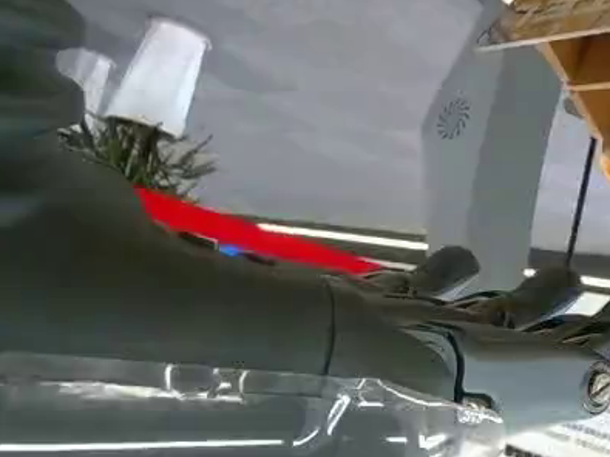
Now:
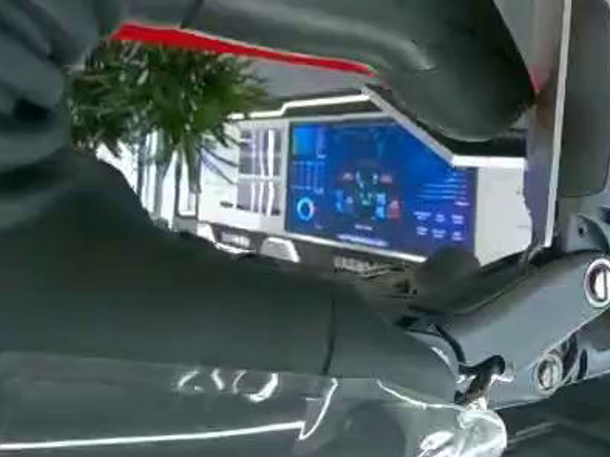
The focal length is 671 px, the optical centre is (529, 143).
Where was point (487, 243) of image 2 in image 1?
hidden
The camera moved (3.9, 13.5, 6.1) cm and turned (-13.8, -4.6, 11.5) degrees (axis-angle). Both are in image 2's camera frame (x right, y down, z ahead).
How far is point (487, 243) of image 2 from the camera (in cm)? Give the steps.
Match in image 1: hidden, so can't triangulate
Estimated depth ≈ 736.6 cm
